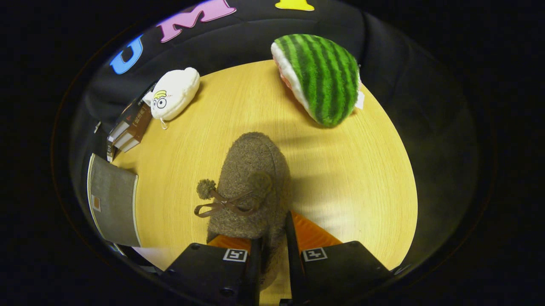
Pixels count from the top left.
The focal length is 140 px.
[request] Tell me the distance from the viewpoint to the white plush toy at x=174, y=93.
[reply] 250 millimetres.
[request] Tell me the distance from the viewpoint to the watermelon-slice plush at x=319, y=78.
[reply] 158 millimetres.
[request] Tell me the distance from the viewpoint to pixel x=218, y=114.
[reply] 278 millimetres.
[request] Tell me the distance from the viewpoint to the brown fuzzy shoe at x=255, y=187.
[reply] 114 millimetres.
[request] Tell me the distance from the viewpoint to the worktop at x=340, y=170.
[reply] 180 millimetres.
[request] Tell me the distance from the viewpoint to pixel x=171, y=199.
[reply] 207 millimetres.
